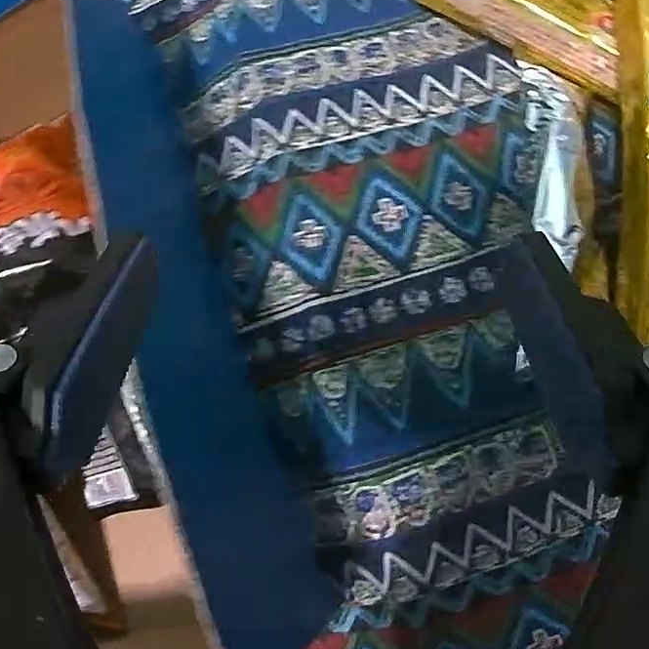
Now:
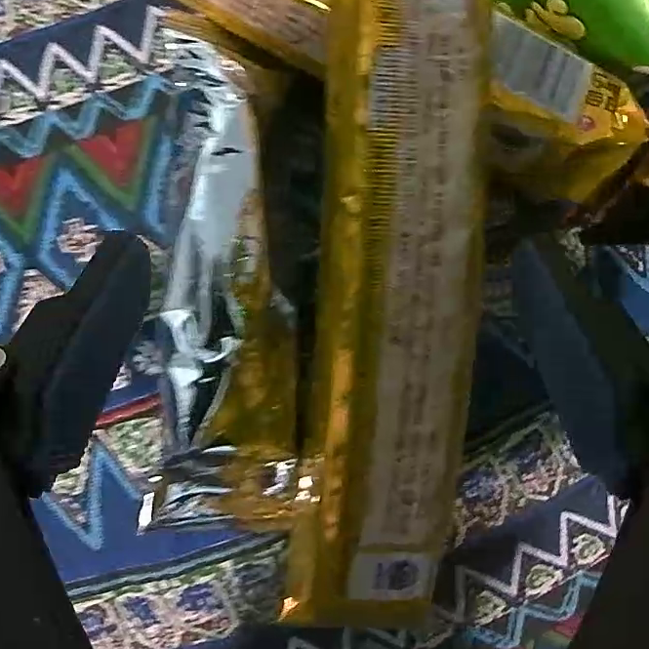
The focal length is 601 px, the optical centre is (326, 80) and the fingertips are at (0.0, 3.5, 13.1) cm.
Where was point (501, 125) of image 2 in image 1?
out of view
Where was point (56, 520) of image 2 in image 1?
[437, 389]
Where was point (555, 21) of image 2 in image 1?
out of view
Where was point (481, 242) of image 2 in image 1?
out of view
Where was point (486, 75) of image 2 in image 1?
out of view
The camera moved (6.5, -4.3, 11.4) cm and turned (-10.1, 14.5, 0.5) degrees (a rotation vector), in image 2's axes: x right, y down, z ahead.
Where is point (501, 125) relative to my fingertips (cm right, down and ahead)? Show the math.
Same point in image 1: out of view, so can't triangulate
Depth by eye ~ 15.2 cm
Right of the camera ~ 4.6 cm
Down from the camera ~ 1.2 cm
Offset = (right, down, depth) - fingertips = (4.6, 1.2, 15.2) - (0.0, 3.5, 13.1) = (4.6, -2.3, 2.1) cm
Between the fingers? no
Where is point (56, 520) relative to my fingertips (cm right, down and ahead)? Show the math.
Same point in image 1: (437, 389)
Lens distortion: too large to triangulate
Depth by eye ~ 12.6 cm
Right of the camera ~ -7.9 cm
Down from the camera ~ 12.8 cm
Offset = (right, down, depth) - fingertips = (-7.9, 12.8, 12.6) - (0.0, 3.5, 13.1) = (-7.9, 9.3, -0.5) cm
Between the fingers? no
